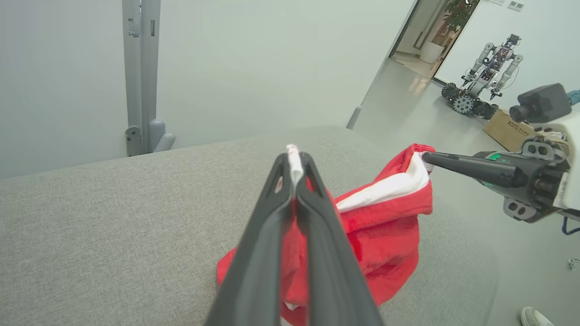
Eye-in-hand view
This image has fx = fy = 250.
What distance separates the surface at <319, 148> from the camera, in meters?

0.540m

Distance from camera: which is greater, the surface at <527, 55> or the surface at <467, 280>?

the surface at <527, 55>

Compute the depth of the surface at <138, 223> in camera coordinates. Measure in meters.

0.281m

